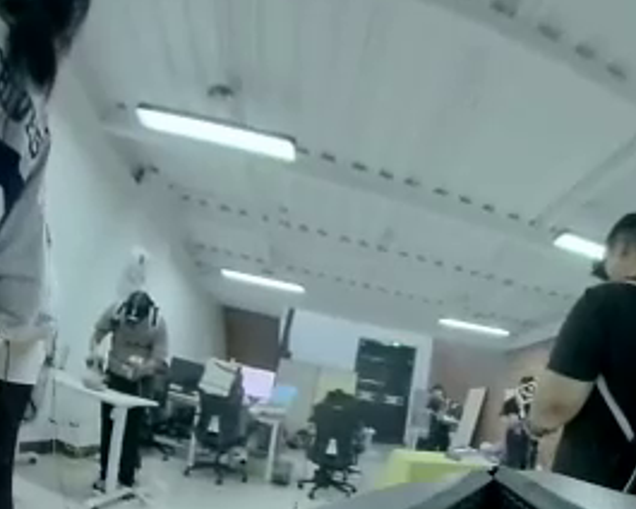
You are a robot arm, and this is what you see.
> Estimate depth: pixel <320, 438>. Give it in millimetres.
Around 3785 mm.
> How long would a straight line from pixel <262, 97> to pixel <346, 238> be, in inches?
Around 84.3 in.
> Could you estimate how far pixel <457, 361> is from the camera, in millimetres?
Around 5717 mm.
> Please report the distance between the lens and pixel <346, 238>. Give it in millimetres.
Around 4532 mm.
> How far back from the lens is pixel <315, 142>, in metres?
Around 3.072 m.
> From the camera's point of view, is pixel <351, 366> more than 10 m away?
No.
